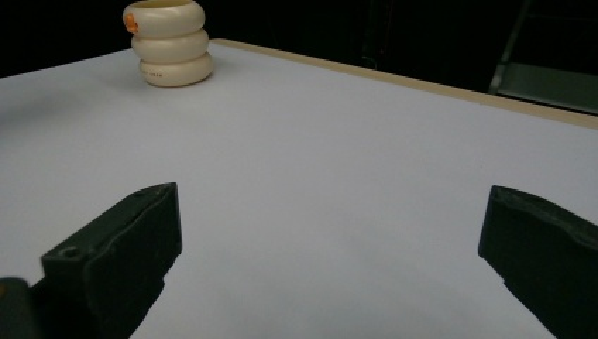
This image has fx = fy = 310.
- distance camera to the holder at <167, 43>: 39.4 cm
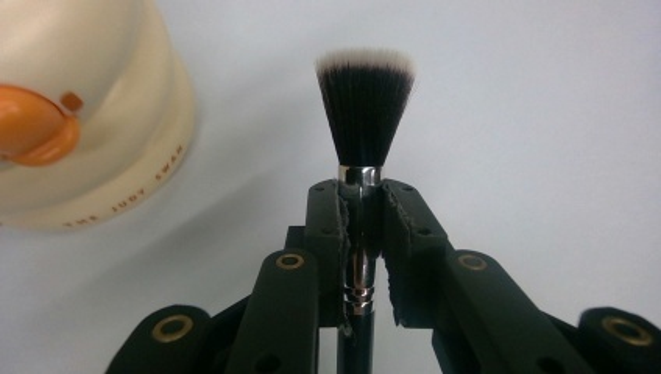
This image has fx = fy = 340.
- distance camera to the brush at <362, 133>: 9.0 cm
